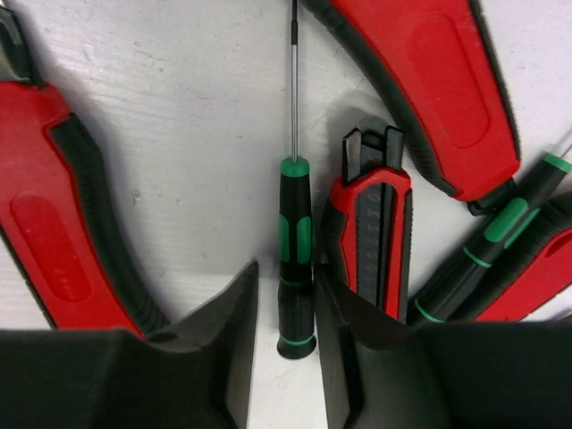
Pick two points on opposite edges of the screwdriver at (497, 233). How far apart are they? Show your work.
Actual span ≈ 1.4 cm
Edges: (483, 221), (509, 244)
Apparent span = √((509 - 483)² + (244 - 221)²) = 35 px
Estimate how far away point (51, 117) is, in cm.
9.3
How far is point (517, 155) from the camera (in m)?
0.118
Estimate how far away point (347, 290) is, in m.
0.109
